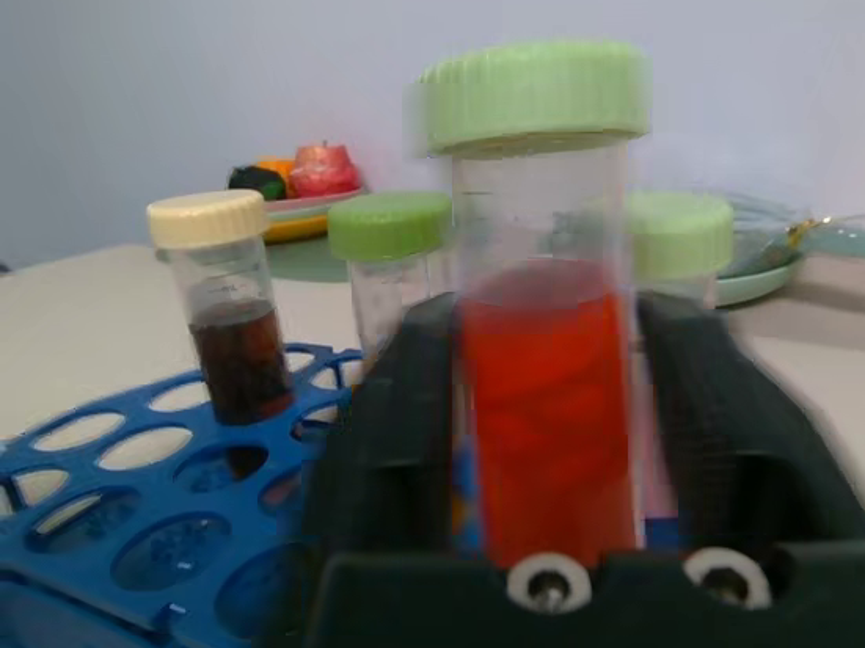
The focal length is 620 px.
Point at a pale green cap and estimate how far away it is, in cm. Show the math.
Position in the image: (510, 93)
Endpoints: (531, 42), (537, 134)
Size in pixels = √((537 − 531)² + (134 − 42)²) = 92 px
Actual size ≈ 1.1 cm
Depth = focal length × actual size / size in pixels = 620 × 1.1 / 92 = 7.4 cm
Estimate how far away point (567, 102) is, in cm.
7.9
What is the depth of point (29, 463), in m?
0.194
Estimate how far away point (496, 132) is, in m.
0.081
